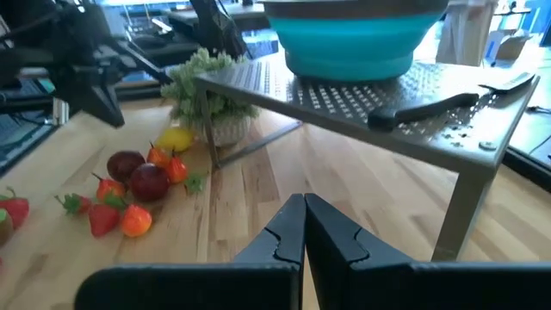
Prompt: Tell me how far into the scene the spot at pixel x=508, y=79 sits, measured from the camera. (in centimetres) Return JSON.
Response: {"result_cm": 26}

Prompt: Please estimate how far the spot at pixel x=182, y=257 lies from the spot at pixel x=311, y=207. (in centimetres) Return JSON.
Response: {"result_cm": 23}

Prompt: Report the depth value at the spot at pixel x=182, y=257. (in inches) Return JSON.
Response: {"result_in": 11}

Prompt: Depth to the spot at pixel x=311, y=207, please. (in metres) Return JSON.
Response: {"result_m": 0.09}

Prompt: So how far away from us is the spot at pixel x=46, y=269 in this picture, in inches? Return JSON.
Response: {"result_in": 11}

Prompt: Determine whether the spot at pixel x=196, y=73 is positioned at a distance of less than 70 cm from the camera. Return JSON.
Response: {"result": true}

